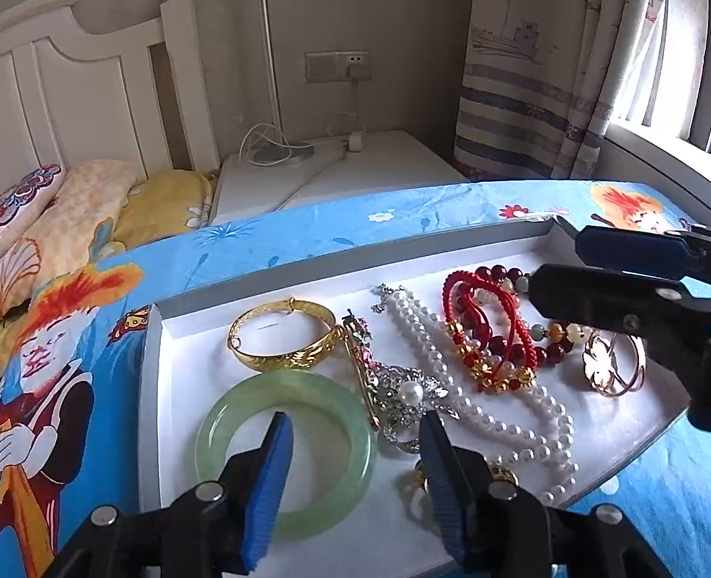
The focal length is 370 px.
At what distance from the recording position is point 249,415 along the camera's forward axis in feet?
0.541

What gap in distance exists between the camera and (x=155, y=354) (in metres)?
0.174

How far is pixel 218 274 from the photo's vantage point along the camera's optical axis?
0.852 feet

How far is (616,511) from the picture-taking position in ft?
0.183

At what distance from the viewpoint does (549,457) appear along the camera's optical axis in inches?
5.52

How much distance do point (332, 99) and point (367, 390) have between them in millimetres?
944

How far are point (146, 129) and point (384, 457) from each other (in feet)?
3.224

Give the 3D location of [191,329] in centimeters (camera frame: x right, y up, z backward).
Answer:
(-10.0, -2.3, -20.6)

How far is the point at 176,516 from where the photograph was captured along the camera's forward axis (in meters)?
0.061

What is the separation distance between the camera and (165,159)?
0.852 metres

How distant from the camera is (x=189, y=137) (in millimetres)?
825

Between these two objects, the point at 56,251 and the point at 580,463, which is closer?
the point at 580,463

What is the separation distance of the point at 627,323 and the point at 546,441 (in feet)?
0.285

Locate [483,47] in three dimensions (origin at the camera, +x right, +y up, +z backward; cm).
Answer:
(27.5, 53.7, -64.2)

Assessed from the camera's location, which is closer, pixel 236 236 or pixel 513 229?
pixel 513 229

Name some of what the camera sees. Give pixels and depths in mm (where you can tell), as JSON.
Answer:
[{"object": "white tray", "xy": [153, 417], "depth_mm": 146}, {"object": "gold bangle", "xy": [281, 345]}, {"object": "red cord bracelet", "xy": [483, 322]}, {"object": "small gold ring", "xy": [418, 482]}, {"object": "green jade bangle", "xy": [215, 453]}, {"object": "silver brooch", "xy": [400, 399], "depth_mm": 161}]

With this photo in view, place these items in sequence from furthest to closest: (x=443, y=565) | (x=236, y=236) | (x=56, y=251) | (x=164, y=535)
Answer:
(x=56, y=251) > (x=236, y=236) > (x=443, y=565) > (x=164, y=535)

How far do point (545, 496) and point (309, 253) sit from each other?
0.222 m
